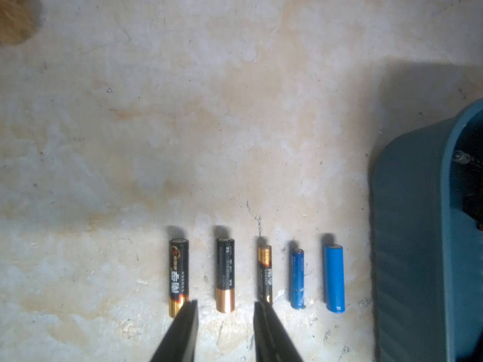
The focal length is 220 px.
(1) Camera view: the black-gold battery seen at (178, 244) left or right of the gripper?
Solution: Left.
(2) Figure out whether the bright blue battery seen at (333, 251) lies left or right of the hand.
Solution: Right.
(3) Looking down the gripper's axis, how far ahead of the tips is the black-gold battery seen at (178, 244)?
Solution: 5.5 cm.
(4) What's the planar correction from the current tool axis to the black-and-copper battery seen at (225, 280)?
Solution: 0.5 cm left; 3.9 cm down.
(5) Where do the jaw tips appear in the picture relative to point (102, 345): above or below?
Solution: Above.
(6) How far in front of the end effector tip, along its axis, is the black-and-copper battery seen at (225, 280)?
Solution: 4.9 cm.
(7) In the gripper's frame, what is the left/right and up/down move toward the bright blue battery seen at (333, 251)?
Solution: 7.9 cm right; 3.5 cm down.
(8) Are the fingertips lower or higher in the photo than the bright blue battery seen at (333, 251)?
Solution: Lower.
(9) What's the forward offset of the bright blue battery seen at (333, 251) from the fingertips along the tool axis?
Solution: 7.1 cm.
